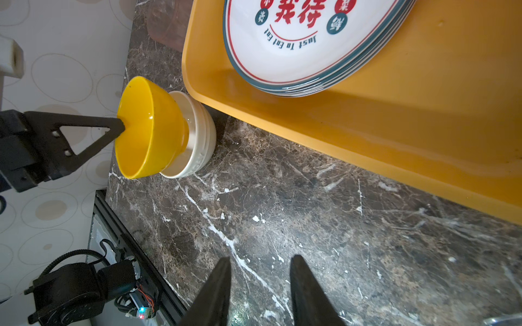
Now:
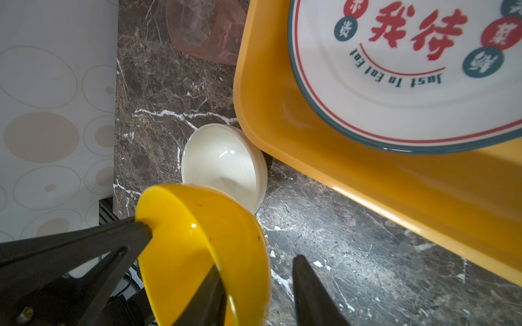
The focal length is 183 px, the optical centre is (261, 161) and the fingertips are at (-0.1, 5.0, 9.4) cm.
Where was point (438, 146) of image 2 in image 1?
[309, 79]
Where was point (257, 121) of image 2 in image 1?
[199, 84]
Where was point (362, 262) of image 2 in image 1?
[288, 210]
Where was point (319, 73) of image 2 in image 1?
[244, 47]
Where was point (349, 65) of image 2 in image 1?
[264, 40]
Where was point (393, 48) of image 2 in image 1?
[288, 24]
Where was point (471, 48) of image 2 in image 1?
[330, 16]
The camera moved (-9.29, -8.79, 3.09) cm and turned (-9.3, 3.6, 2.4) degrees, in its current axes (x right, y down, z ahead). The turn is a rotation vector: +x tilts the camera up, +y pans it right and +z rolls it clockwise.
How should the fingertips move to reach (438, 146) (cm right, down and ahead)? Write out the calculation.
In image 1: (309, 79)
Lens distortion: small
Without the rotation = (309, 79) rotated by (9.3, -3.6, -2.4) degrees = (296, 40)
Parallax in x = 296 - 438 = -142 px
Pixels from centre = 296 - 261 = 35 px
Depth = (focal length · move right - pixels from centre · move ahead) / parallax = (183 · (-9.29) - 35 · 3.09) / (-142) = (-1700.07 - 108.15) / (-142) = -1808.22 / (-142) = 12.7 cm
Right of the camera = (x - centre x) · depth / focal length = (438 - 261) · 12.7 / 183 = 12.3 cm
Down from the camera = (y - centre y) · depth / focal length = (146 - 161) · 12.7 / 183 = -1.0 cm
Offset = (right, down, depth) - fingertips = (12.3, -1.0, 12.7) - (-0.1, 5.0, 9.4) = (12.4, -6.0, 3.3) cm
Would closing now pinch that exact spot? no
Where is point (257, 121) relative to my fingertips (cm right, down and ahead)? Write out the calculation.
In image 1: (199, 84)
Lens distortion: small
Without the rotation = (199, 84) rotated by (9.3, -3.6, -2.4) degrees = (175, 47)
Parallax in x = 175 - 257 = -82 px
Pixels from centre = 175 - 261 = -86 px
Depth = (focal length · move right - pixels from centre · move ahead) / parallax = (183 · (-9.29) - (-86) · 3.09) / (-82) = (-1700.07 - (-265.74)) / (-82) = -1434.33 / (-82) = 17.5 cm
Right of the camera ≈ -0.4 cm
Down from the camera ≈ -3.5 cm
Offset = (right, down, depth) - fingertips = (-0.4, -3.5, 17.5) - (-0.1, 5.0, 9.4) = (-0.3, -8.5, 8.1) cm
Would closing now pinch that exact spot? no
